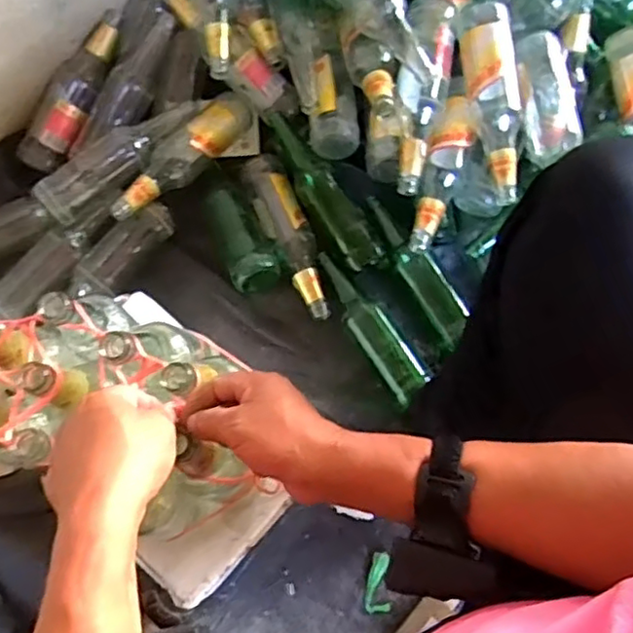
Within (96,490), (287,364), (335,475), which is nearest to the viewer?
(96,490)

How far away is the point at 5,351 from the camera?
56.5cm

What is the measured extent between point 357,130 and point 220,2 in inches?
10.18

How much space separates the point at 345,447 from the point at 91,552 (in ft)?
0.55

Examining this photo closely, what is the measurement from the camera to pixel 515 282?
0.50 meters

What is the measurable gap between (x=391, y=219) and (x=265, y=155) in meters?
0.22

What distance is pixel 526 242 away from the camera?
0.49 metres

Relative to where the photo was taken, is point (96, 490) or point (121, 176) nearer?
point (96, 490)

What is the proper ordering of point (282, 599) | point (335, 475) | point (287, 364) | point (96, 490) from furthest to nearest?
point (287, 364) → point (282, 599) → point (335, 475) → point (96, 490)

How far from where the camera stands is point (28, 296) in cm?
89.9

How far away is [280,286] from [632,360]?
55.6cm

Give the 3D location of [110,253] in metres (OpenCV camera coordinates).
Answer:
(-0.303, -0.092, 0.942)

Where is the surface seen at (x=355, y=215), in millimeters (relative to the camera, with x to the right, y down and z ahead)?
(58, -147, 933)

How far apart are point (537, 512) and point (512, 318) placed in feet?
0.56

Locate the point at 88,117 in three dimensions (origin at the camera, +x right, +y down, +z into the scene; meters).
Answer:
(-0.344, -0.300, 0.968)

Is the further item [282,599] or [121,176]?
[121,176]

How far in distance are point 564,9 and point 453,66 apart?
0.516 ft

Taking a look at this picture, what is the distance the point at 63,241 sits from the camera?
925mm

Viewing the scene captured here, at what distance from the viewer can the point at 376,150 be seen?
926mm

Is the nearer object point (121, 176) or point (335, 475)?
point (335, 475)

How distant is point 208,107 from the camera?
97.2 cm

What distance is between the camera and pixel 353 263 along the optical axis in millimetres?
920

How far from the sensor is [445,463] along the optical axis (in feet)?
1.36
